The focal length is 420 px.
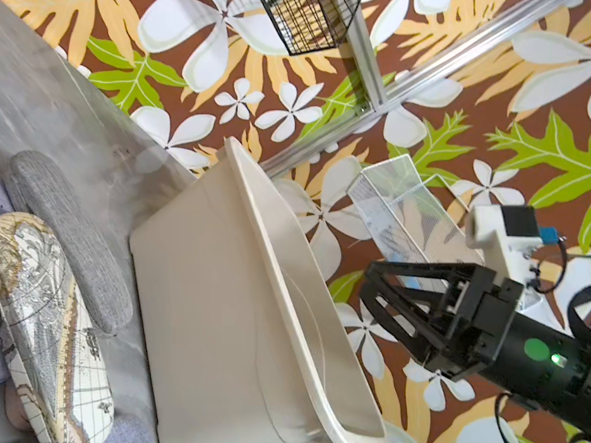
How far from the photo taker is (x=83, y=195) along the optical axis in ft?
1.493

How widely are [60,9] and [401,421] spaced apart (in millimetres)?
796

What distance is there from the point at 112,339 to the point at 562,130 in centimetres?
78.9

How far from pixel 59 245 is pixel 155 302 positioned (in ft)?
0.598

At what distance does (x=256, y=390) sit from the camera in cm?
36.4

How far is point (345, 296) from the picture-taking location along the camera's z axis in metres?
0.862

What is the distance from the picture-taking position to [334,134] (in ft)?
3.229

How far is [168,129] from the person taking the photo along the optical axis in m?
0.804

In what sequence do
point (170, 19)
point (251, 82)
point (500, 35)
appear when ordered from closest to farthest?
point (170, 19) → point (251, 82) → point (500, 35)

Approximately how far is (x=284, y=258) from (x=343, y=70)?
41.9 centimetres

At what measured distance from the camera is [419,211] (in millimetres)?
865

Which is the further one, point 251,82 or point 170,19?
point 251,82

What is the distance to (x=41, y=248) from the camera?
254 millimetres

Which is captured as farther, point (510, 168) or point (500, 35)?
point (500, 35)

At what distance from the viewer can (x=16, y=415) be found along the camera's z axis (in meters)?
0.244

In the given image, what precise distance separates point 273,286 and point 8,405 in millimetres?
226

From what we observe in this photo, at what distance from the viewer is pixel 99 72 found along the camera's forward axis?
64.9 centimetres

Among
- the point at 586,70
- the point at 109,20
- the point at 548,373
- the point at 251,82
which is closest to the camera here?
the point at 548,373

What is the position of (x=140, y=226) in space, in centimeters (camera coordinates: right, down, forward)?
(-21.3, 0.6, 55.3)

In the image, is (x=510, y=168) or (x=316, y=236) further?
(x=316, y=236)

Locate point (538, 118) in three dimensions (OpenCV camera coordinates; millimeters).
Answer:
(391, -162, 868)

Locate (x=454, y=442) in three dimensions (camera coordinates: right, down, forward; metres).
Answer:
(0.225, 0.314, 0.720)

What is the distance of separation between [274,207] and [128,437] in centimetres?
37.0
